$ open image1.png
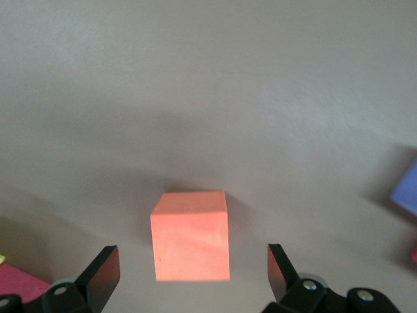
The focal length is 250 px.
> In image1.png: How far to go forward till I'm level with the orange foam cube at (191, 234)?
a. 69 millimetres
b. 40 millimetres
b
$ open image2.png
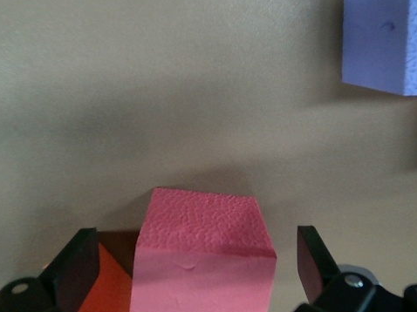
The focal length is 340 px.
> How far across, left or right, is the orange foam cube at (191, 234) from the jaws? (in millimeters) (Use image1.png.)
left 4 millimetres
